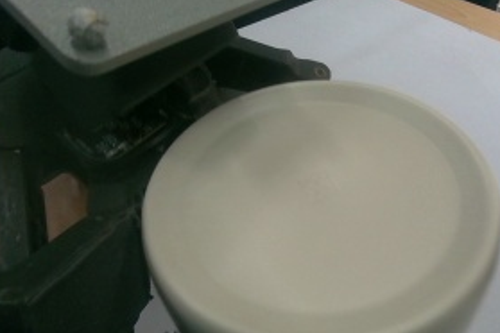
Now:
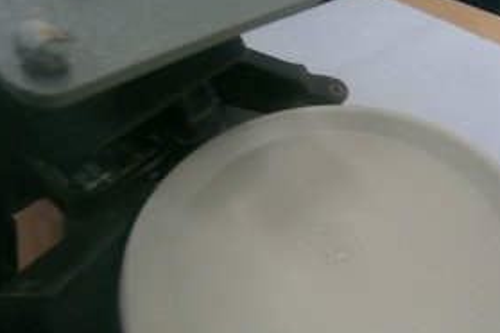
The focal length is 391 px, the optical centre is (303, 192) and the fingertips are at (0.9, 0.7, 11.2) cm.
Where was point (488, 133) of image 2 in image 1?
[472, 119]
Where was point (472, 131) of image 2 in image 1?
[457, 117]
